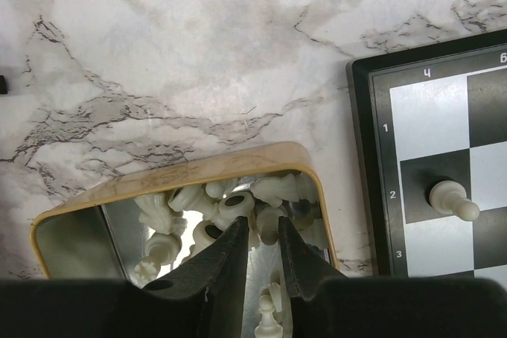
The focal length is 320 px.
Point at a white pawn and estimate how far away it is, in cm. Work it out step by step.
Pixel: (450, 202)
Endpoints: (430, 192), (477, 206)
Span in the image = √((477 - 430)² + (206 - 192)²) = 49 px
Real span ≈ 2.1 cm
Depth = focal length · real span / span in the image = 320 · 2.1 / 49 = 13.7 cm
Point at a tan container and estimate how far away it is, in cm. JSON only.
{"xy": [88, 234], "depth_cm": 15.9}
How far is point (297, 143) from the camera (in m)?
0.160
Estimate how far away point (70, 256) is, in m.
0.142
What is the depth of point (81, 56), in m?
0.153
